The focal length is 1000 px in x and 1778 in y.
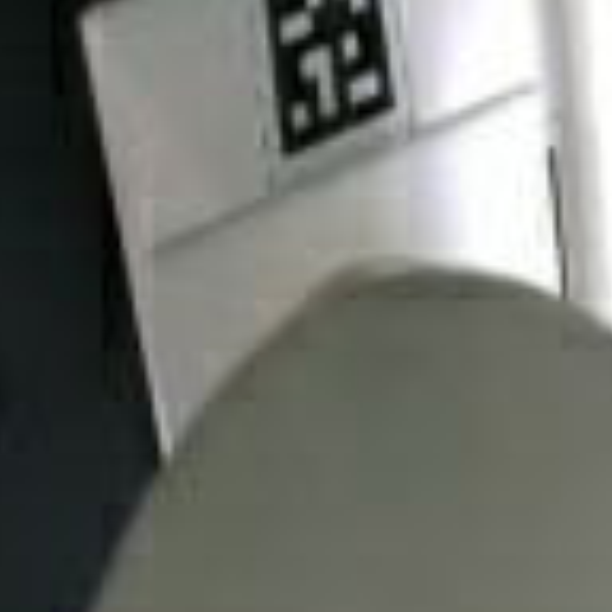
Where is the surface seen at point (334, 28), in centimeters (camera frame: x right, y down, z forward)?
(0.5, -2.8, 18.1)

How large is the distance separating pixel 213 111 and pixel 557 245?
6.6 cm

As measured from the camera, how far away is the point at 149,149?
0.615ft

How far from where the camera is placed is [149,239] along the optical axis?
0.625 feet

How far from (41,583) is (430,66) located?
0.103 m

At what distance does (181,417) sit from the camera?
0.143 m

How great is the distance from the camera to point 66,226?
0.202 meters

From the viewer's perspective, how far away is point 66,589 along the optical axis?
0.215 metres

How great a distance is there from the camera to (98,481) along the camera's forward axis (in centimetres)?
21.1

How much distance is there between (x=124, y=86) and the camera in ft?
0.619

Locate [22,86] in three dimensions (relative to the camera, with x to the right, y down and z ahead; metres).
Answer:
(-0.054, -0.024, 0.198)

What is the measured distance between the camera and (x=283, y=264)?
5.48 inches

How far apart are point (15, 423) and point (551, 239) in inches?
4.66

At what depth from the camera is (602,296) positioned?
0.589 ft

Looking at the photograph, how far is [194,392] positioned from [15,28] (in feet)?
0.248

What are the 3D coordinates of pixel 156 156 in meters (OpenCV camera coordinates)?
(-0.027, -0.015, 0.187)

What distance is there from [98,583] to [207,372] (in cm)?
8.3

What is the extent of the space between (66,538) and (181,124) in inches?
2.37
